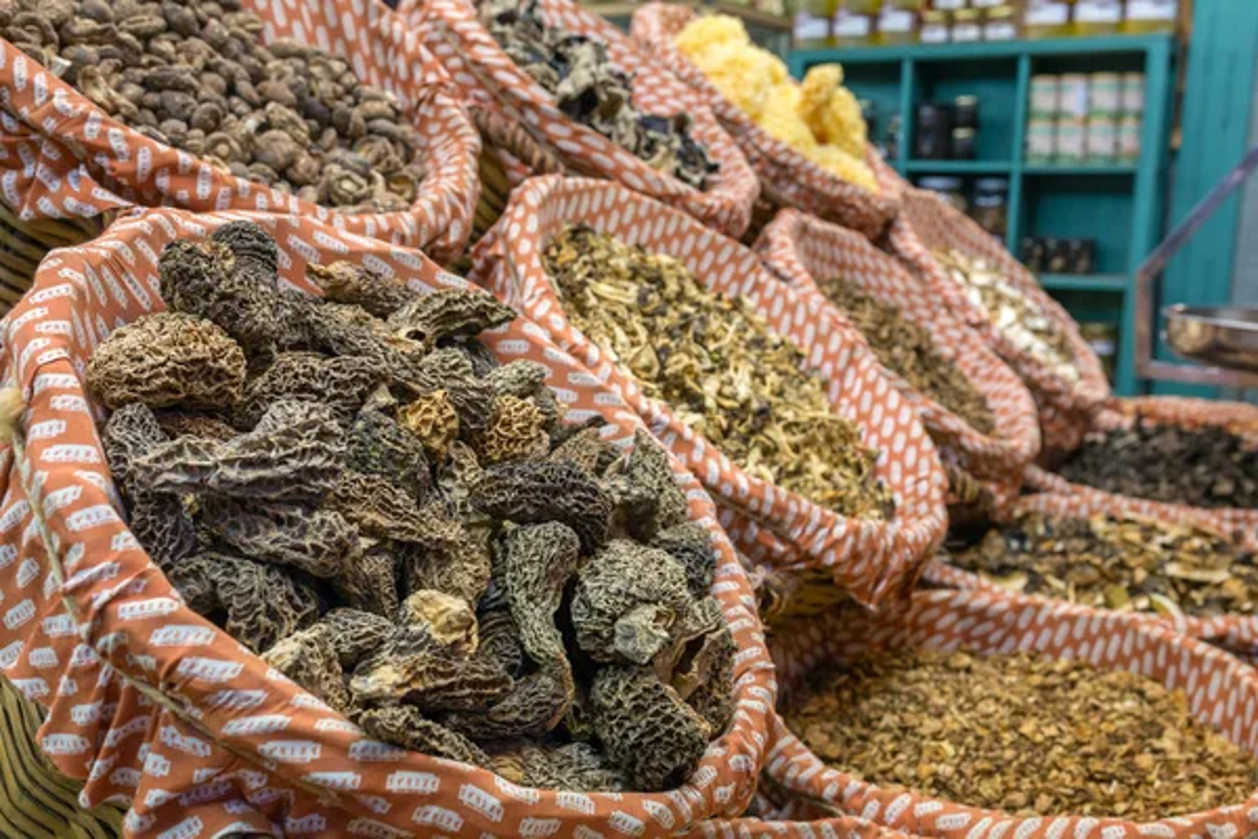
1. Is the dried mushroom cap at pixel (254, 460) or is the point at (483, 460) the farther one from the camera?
point at (483, 460)
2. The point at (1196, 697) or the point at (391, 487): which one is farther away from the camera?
point at (1196, 697)
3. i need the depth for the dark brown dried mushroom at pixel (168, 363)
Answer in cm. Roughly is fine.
77
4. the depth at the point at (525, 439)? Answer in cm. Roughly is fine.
87
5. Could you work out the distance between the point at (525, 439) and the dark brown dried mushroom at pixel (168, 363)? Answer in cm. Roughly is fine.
18
